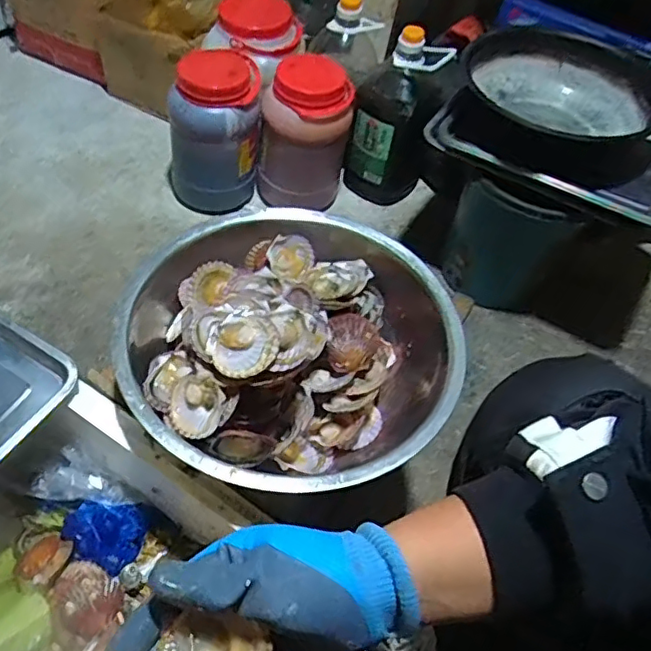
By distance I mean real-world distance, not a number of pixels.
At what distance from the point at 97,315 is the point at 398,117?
68.8 cm

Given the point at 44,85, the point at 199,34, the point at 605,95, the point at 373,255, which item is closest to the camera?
the point at 373,255

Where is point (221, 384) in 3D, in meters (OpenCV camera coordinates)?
(-0.104, 0.059, 0.575)

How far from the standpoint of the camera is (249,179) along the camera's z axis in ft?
4.105

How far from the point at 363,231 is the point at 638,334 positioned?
2.316 ft

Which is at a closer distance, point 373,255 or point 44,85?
point 373,255

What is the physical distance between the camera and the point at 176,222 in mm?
1214

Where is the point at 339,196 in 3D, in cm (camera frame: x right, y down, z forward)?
(2.6, -28.7, 136.3)

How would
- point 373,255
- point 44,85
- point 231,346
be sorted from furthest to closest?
point 44,85 > point 373,255 > point 231,346

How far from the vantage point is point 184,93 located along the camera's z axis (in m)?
1.099

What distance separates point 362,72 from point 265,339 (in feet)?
3.212

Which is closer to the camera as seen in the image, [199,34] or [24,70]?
[199,34]

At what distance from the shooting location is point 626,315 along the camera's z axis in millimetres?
1249

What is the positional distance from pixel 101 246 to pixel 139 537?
70.6cm

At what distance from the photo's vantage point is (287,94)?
1115 millimetres

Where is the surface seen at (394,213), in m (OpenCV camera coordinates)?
(0.145, -0.242, 1.338)

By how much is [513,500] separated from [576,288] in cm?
93.6

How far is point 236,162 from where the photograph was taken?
1191 millimetres

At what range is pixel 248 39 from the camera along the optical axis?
3.932 feet

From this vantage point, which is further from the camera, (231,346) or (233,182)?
(233,182)

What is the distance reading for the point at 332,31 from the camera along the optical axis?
123.7cm

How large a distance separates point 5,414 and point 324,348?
14.23 inches

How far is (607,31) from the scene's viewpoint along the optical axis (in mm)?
1114
